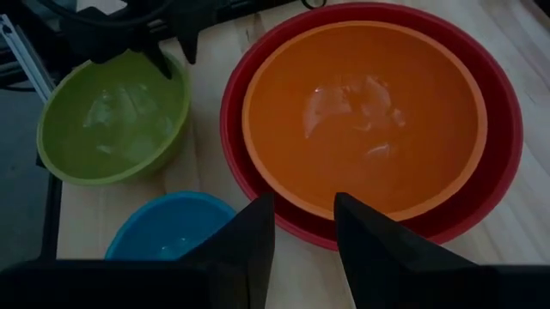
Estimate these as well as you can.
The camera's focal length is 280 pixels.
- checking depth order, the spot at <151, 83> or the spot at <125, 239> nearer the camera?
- The nearer one is the spot at <125, 239>.
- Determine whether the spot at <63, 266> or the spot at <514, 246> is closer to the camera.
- That would be the spot at <63, 266>.
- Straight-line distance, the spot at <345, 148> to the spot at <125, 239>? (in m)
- Approximately 0.255 m.
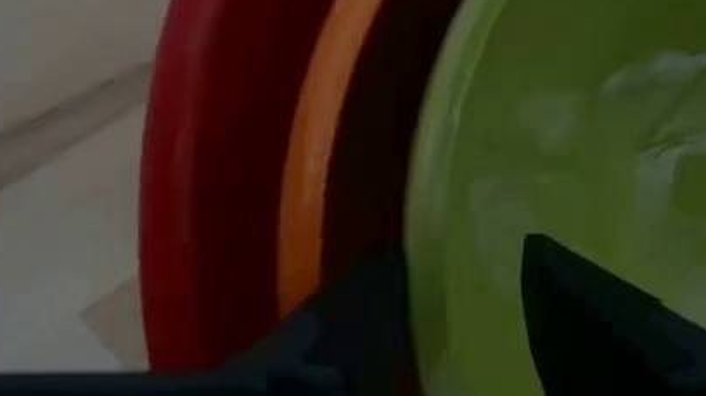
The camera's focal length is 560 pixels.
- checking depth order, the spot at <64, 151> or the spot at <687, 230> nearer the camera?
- The nearer one is the spot at <687, 230>.
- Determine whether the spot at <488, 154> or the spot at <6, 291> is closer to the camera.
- That would be the spot at <488, 154>.
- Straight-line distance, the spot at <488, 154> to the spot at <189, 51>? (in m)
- Approximately 0.071 m.
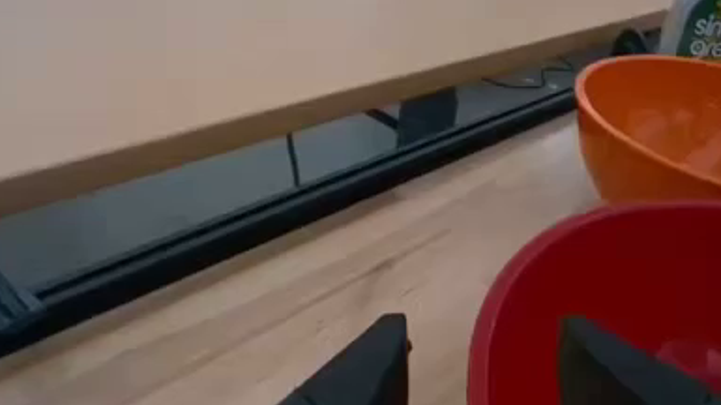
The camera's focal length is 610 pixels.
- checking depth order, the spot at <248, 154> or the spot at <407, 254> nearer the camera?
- The nearer one is the spot at <407, 254>.
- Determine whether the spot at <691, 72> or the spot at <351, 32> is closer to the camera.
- That would be the spot at <691, 72>.
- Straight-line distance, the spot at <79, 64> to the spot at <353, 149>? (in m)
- Approximately 0.235 m.
